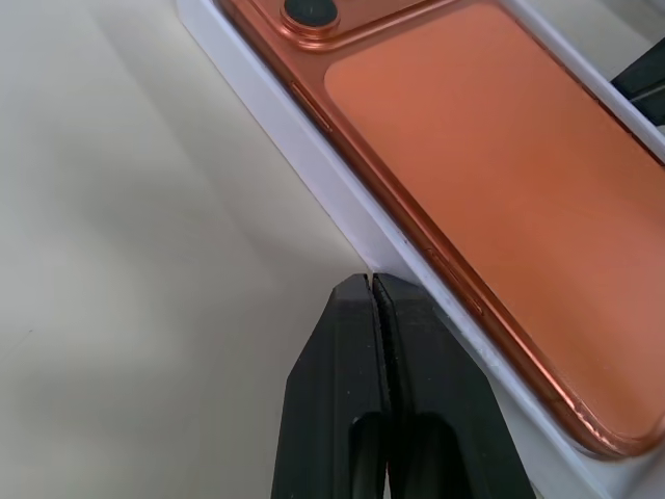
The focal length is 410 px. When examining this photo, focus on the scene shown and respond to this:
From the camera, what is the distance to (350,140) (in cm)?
9.4

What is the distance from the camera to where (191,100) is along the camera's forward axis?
11.9cm

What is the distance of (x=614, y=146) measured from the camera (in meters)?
0.114

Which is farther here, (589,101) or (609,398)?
(589,101)

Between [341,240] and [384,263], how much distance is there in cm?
1.8

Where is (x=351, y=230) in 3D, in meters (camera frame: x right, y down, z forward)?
(0.005, -0.005, 0.102)

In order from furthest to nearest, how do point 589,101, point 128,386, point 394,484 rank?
point 589,101, point 128,386, point 394,484

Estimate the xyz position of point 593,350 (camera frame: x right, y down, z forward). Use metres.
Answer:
(0.054, 0.021, 0.084)

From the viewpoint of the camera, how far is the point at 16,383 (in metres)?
0.083

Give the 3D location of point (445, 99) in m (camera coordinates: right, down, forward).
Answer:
(0.029, -0.040, 0.106)

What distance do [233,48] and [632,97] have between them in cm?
12.0

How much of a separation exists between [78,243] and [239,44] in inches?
2.50

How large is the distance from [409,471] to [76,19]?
0.486ft

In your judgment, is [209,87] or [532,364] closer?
[532,364]

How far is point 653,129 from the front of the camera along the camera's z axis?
11.7 centimetres

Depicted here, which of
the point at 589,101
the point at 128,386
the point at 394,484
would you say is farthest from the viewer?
the point at 589,101

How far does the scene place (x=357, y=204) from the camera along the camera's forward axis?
0.095 m

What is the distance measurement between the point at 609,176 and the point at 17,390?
150 mm

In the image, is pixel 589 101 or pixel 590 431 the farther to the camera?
pixel 589 101

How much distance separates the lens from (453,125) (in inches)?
4.05

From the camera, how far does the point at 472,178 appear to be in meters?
0.097

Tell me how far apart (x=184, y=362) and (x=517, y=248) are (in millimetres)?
79

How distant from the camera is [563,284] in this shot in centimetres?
9.0
